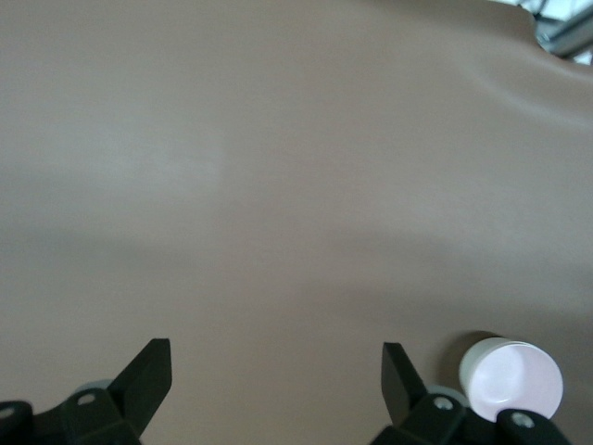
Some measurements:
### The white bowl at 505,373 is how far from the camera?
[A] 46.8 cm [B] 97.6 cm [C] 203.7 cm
A

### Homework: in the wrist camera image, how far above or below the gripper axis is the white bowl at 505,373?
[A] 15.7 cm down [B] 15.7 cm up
A

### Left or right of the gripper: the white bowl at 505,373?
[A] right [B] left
A

